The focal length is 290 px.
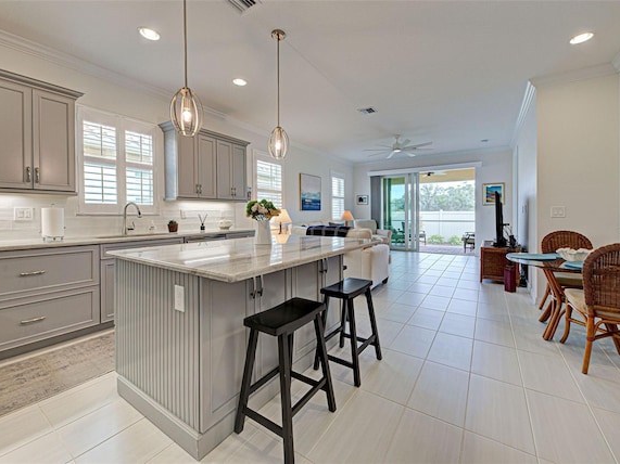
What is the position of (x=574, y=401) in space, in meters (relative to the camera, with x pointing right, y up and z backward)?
(1.67, -1.07, -1.84)

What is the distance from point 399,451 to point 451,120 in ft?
17.5

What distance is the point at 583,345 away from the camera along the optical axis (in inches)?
102

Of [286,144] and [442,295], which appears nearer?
[286,144]

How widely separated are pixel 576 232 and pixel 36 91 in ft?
18.8

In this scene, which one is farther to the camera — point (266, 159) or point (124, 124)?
point (266, 159)

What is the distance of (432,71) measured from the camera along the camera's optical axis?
340 centimetres

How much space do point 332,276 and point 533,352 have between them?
71.6 inches

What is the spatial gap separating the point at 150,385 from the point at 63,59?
3374 millimetres

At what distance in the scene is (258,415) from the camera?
151cm

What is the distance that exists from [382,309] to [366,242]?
141cm

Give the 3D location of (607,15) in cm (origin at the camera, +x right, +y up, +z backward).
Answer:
(250, 182, -245)

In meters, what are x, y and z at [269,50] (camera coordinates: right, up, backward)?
(-0.40, 1.84, -2.94)

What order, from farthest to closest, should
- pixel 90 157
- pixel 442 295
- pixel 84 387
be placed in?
pixel 442 295, pixel 90 157, pixel 84 387

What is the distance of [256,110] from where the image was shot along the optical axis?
15.1ft

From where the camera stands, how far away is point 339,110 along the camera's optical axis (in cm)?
467

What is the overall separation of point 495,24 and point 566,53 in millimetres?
1131

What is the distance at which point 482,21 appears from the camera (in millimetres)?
2498

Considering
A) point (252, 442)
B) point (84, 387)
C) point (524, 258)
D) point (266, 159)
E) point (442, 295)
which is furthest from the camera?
point (266, 159)

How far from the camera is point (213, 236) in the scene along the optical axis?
13.2ft

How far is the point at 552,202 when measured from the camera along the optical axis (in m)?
3.56

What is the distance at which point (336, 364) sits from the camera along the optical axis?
234 cm

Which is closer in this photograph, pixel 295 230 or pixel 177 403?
pixel 177 403
